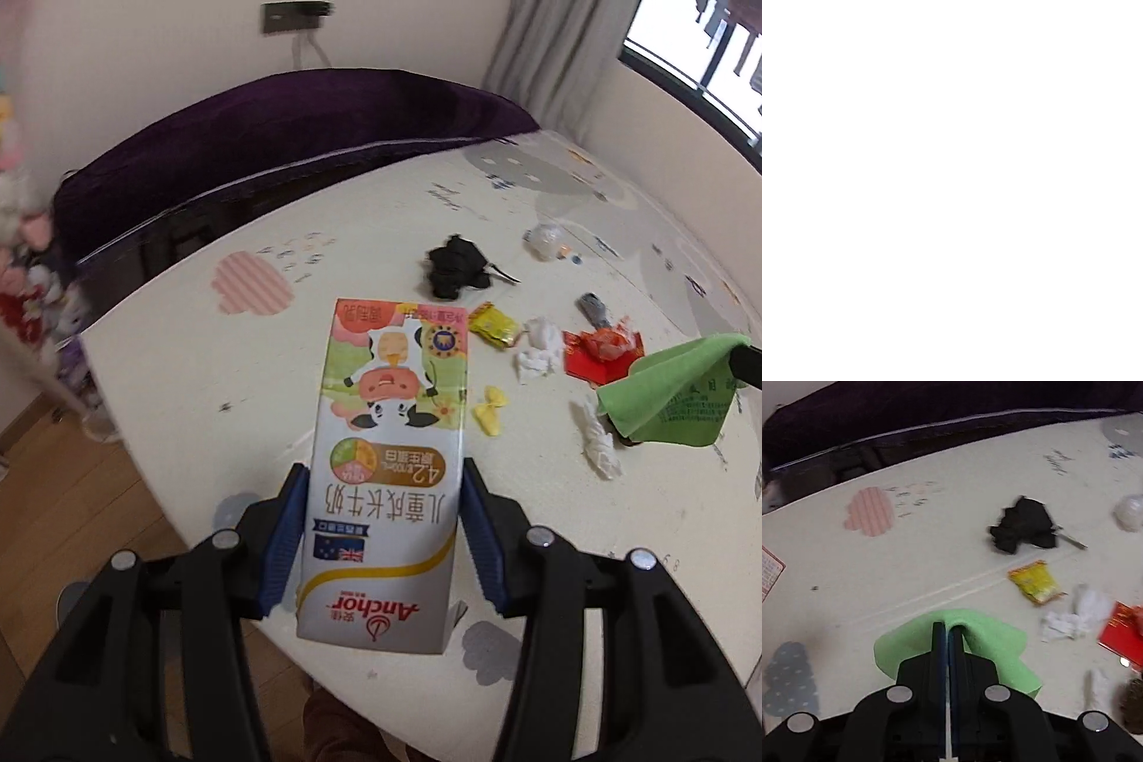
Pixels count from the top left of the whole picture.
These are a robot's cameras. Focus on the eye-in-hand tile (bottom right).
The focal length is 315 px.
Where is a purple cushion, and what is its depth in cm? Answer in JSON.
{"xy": [971, 384], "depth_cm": 72.7}
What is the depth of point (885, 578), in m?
0.531
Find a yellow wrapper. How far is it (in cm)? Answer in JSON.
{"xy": [1035, 581], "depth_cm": 47.4}
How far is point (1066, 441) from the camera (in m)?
0.737
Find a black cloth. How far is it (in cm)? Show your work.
Position in the image: (1022, 527)
Edges: (1017, 499), (1024, 543)
Apparent span = √((1024 - 1017)² + (543 - 499)²) = 45 px
Actual span ≈ 7.6 cm
Depth = focal length · actual span / apparent span = 315 · 7.6 / 45 = 53.2 cm
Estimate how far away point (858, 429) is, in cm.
72.2
